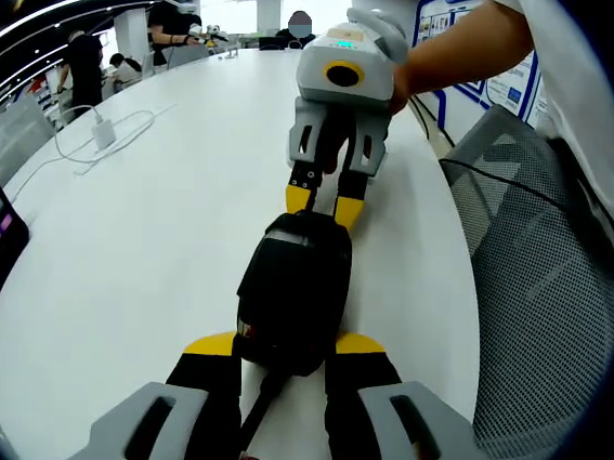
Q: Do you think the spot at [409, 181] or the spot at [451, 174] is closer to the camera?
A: spot at [409, 181]
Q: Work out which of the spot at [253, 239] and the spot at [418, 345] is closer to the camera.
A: spot at [418, 345]
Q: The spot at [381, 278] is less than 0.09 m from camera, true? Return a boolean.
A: False
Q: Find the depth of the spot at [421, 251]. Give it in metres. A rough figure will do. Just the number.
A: 0.21
